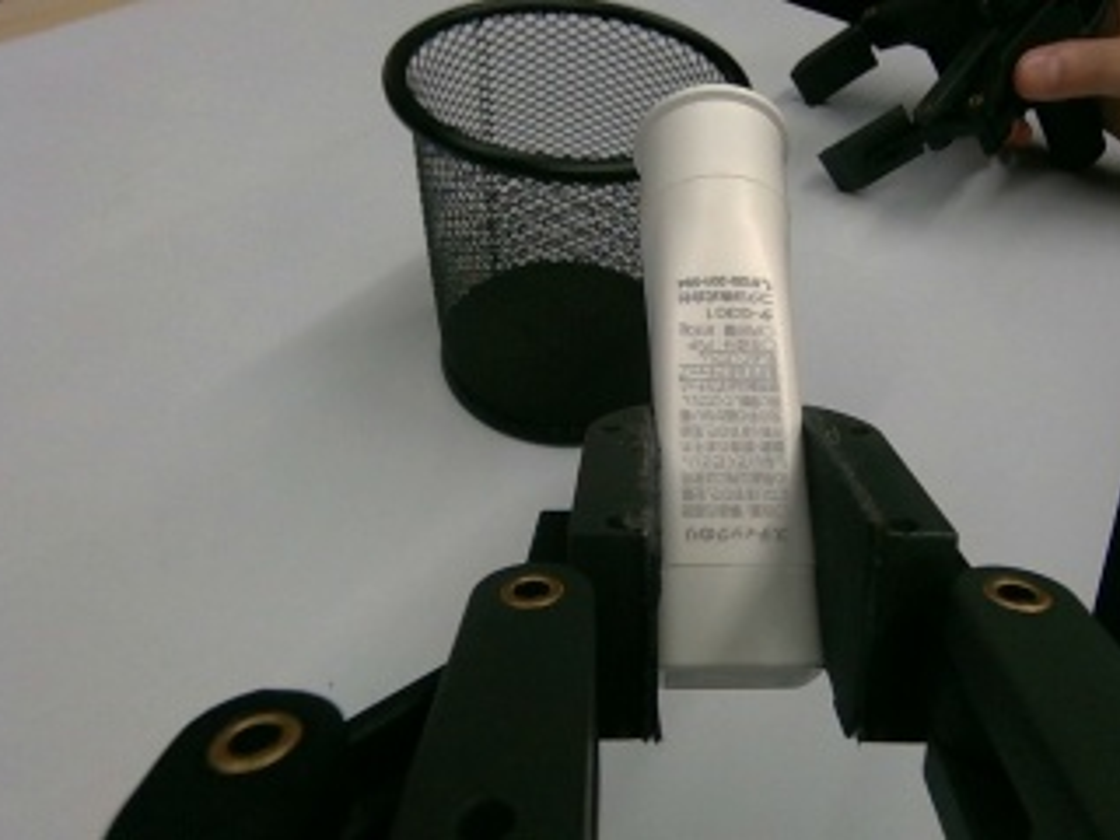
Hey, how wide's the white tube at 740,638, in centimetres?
1.9 centimetres.
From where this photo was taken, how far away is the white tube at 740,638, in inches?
3.5 inches.
